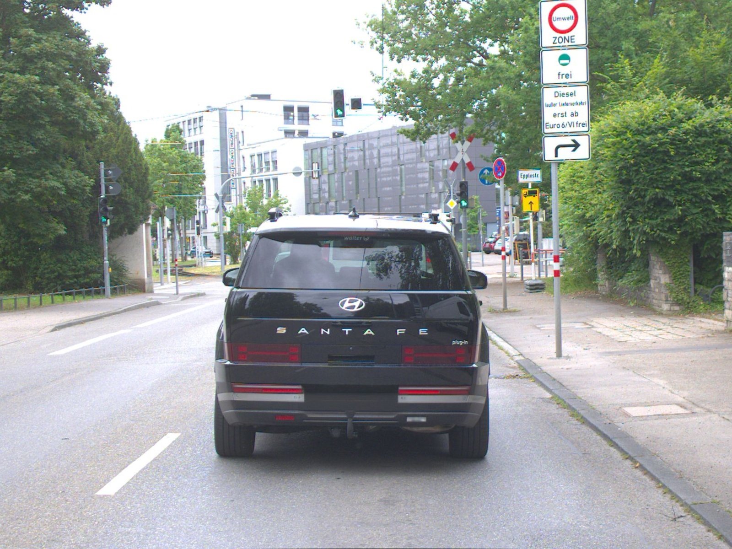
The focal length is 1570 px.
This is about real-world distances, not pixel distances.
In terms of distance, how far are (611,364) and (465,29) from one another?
27.1 meters

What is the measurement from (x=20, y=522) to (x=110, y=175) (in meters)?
45.0

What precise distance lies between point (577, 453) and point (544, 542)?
3496 mm

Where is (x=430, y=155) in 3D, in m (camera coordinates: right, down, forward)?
(2.03, -3.75, 49.58)

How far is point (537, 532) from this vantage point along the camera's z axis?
826 cm

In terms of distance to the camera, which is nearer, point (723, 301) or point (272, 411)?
point (272, 411)

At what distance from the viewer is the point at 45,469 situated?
10.4 m

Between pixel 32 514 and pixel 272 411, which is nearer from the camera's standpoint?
pixel 32 514

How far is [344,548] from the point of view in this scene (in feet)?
25.5

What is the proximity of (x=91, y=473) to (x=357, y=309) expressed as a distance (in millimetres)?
2093

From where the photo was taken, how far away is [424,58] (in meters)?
43.4

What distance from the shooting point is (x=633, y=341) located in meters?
22.3

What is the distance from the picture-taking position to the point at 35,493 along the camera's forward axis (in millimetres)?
9465

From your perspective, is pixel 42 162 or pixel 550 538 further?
pixel 42 162

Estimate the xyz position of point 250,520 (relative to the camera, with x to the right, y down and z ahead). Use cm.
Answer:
(-64, 135, 863)

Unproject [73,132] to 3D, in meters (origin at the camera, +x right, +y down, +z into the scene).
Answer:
(-7.92, -3.81, 42.51)

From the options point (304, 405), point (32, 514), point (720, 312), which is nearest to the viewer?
point (32, 514)

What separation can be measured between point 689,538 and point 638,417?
509 centimetres

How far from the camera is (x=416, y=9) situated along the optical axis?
43.4 metres

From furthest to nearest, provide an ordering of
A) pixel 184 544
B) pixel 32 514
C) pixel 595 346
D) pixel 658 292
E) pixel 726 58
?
pixel 726 58, pixel 658 292, pixel 595 346, pixel 32 514, pixel 184 544

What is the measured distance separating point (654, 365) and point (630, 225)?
1082 cm

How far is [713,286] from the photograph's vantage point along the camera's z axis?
91.8ft

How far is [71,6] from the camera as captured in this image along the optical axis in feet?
132
